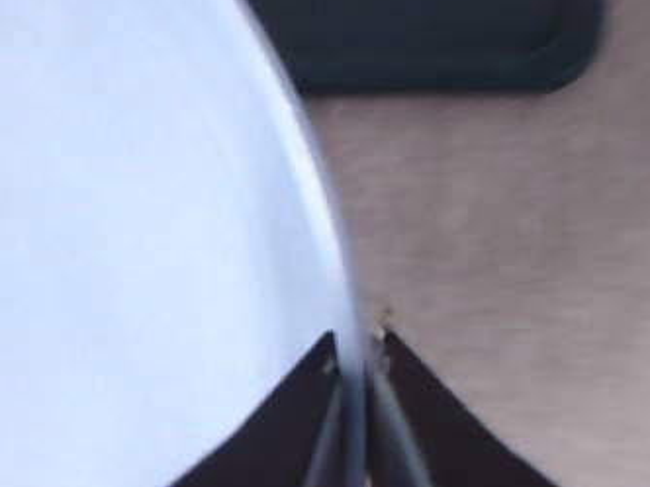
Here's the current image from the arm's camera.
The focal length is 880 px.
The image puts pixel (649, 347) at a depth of 0.263 m.
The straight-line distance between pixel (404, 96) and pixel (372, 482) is 0.197 m.
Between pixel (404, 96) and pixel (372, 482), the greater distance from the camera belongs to pixel (404, 96).
